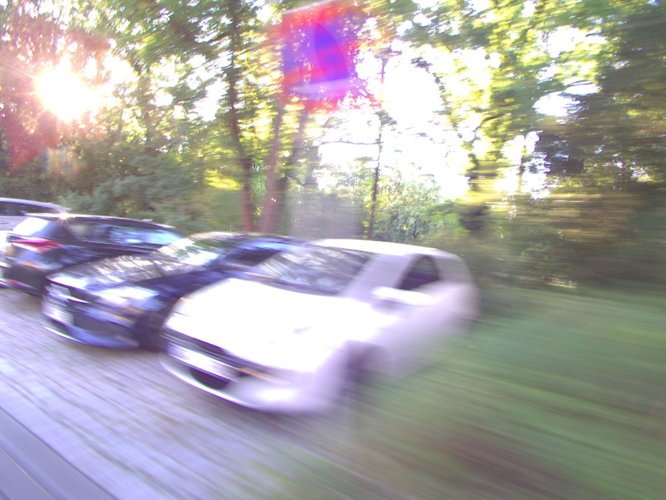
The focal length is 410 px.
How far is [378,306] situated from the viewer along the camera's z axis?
3.84 metres

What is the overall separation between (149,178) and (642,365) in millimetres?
19427

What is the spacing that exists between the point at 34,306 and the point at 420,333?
633cm

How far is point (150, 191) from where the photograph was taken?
16.8 m

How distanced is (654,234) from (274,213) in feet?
27.8

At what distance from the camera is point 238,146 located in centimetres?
1096

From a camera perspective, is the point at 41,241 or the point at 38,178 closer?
the point at 41,241

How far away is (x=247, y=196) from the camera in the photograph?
37.6 ft

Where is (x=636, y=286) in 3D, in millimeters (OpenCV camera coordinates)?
(3382, 389, 4352)

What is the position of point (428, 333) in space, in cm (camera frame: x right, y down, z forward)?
(108, 90, 452)

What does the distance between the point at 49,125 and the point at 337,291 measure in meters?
21.0

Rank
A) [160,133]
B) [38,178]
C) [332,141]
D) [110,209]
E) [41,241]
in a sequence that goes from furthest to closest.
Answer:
[38,178], [110,209], [160,133], [41,241], [332,141]

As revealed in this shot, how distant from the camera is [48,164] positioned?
20437 millimetres

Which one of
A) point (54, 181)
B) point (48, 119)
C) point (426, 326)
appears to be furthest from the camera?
point (54, 181)

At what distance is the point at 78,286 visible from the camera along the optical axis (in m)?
4.60

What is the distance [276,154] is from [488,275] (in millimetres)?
5956

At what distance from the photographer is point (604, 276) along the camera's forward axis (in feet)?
19.4

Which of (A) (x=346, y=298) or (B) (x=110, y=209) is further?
(B) (x=110, y=209)

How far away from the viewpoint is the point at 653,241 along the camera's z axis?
4255 mm

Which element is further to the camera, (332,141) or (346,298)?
(346,298)

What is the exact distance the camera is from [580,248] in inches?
237

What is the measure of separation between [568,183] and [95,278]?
587 cm

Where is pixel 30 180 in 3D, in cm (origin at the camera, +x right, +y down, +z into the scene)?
(-1509, -334, 2174)
